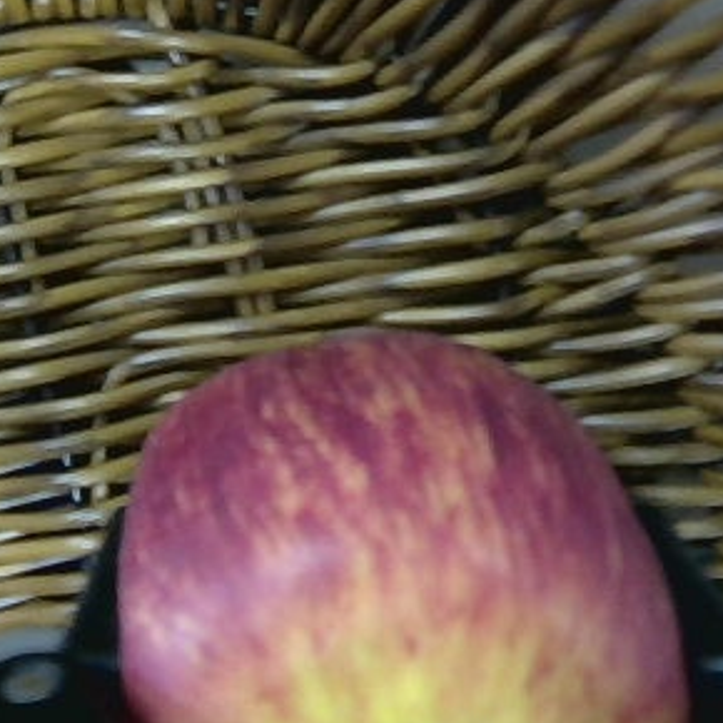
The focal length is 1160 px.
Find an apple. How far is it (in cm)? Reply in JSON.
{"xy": [395, 582], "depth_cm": 10.6}
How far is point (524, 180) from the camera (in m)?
0.154
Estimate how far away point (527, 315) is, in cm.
16.0
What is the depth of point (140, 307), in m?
0.160
